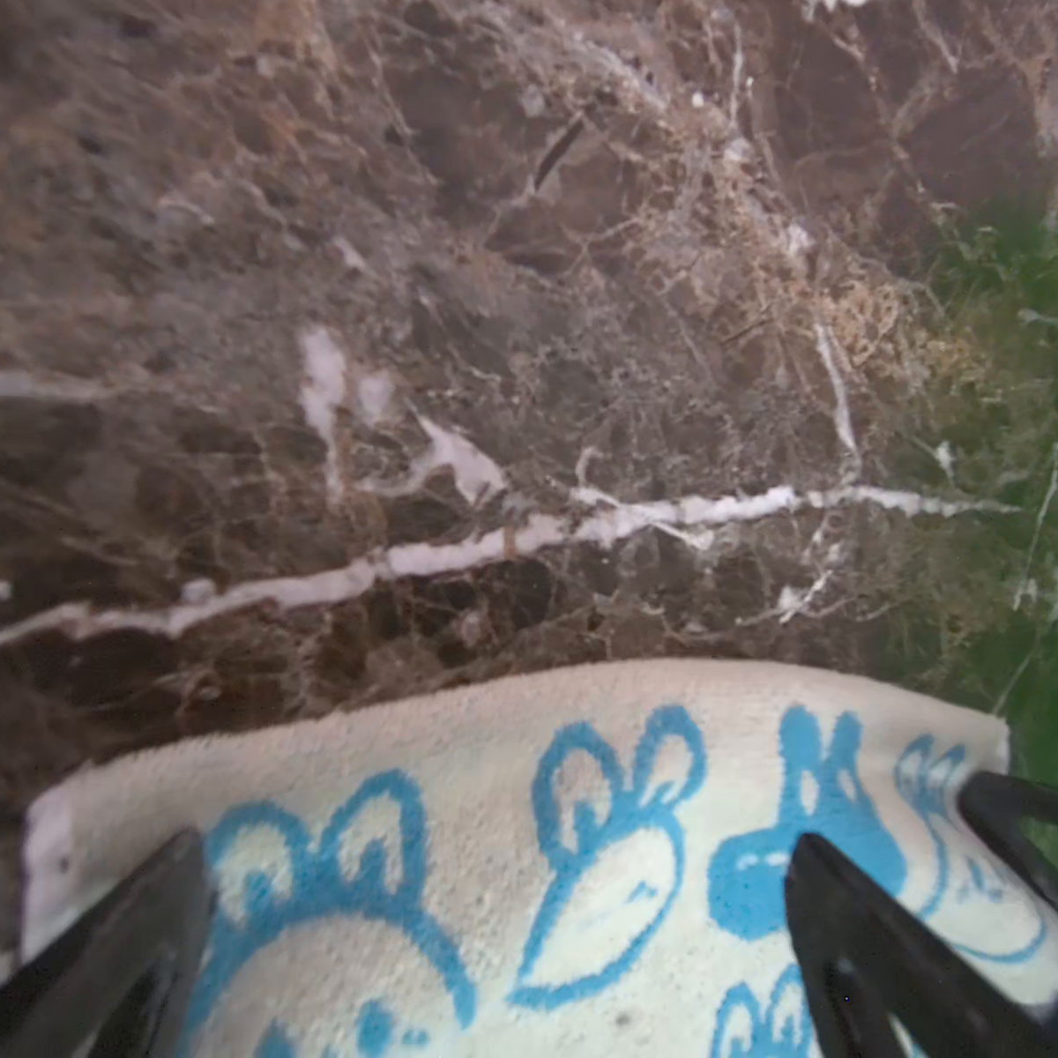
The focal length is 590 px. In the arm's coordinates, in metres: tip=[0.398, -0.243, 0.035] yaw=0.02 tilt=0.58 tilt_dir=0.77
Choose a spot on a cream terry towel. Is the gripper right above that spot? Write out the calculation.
Cream terry towel: pixel (583, 724)
Going straight down, the gripper lands at: (437, 804)
Gap right in the image: about 0.033 m
Gap up in the image: about 0.009 m
Image right, in the arm's axes = (cos(yaw), sin(yaw)) = (cos(0.02), sin(0.02)) = (1.000, 0.020)
Image up, in the arm's axes = (-sin(yaw), cos(yaw)) = (-0.020, 1.000)
Move = gap right * image right + gap up * image up = 0.033 * (1.000, 0.020) + 0.009 * (-0.020, 1.000) = (0.033, 0.010) m
Goal = tip + move = (0.398, -0.243) + (0.033, 0.010) = (0.431, -0.233) m
Length of the move = sqrt(0.033^2 + 0.010^2) = 0.034 m
Lined up (within 0.02 m)? 0.034 >= 0.02, so no
